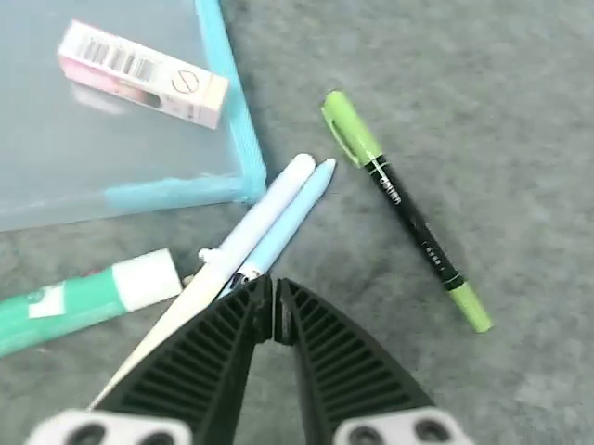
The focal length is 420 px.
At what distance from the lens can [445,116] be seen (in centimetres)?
24.1

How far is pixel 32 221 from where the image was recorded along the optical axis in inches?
6.69

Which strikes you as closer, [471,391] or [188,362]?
[188,362]

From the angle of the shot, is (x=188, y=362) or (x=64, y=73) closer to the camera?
(x=188, y=362)

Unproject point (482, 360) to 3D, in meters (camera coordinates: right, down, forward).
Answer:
(0.089, 0.069, 0.211)

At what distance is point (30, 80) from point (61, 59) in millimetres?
23

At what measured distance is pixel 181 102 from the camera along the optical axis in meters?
0.180

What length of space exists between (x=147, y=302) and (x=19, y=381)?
0.182 ft

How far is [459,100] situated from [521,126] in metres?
0.043

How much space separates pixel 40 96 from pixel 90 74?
0.086ft

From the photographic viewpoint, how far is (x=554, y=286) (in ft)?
0.765

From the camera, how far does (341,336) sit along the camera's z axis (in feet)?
0.331

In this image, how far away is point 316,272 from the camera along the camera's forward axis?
19.9 centimetres

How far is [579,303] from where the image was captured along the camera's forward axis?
235 millimetres

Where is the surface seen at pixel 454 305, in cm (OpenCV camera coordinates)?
(7.6, 4.2, 21.4)

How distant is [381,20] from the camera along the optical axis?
9.60 inches

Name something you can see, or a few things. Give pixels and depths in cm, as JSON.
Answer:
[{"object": "small barcoded box", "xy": [140, 75], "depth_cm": 17.5}]

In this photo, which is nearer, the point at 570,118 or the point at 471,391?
the point at 471,391
